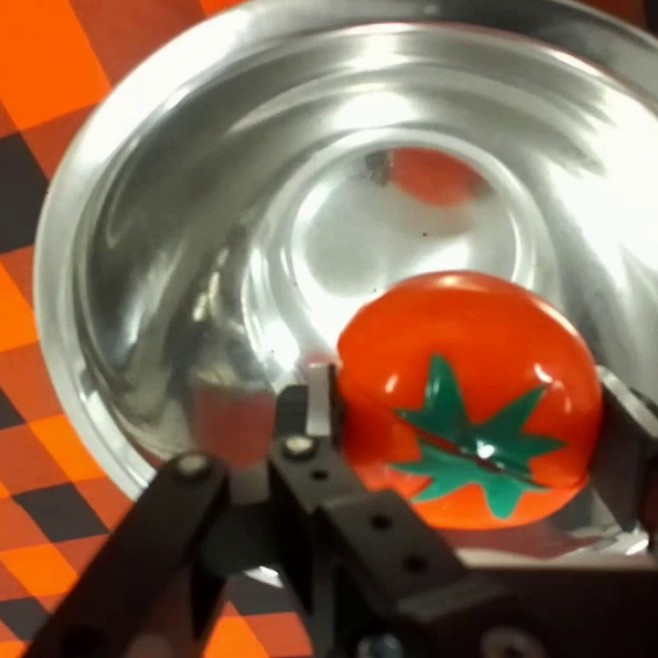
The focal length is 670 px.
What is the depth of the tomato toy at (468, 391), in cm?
14.6
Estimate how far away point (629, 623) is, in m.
0.086
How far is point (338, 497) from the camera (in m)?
0.104
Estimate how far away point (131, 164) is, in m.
0.171
